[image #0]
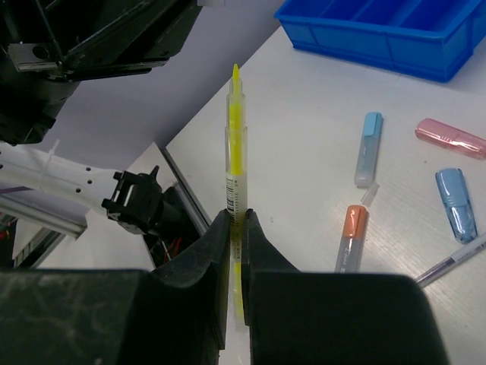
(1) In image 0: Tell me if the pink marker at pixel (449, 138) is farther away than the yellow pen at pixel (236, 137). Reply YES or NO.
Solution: YES
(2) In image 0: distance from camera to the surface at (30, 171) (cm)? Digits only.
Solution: 41.2
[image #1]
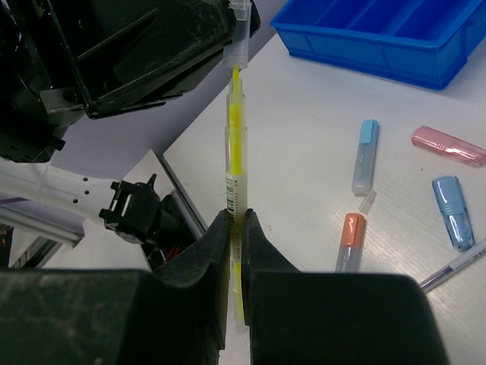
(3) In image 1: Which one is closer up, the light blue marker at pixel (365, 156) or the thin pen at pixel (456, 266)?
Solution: thin pen
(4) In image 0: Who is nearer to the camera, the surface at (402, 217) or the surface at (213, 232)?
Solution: surface at (213, 232)
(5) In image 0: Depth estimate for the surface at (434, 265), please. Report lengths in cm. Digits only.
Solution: 31.5
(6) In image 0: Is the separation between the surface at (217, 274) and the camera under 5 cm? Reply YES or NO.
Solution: NO
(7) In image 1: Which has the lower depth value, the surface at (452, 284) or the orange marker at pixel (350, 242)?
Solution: surface at (452, 284)
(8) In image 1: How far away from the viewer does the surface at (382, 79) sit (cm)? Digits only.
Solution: 47.7
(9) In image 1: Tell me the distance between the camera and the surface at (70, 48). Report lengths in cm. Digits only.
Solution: 13.7
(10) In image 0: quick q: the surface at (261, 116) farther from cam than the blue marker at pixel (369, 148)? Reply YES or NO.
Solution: YES
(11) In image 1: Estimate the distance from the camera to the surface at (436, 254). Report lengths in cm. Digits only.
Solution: 32.2
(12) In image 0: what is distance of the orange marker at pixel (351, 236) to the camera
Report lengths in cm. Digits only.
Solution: 36.5
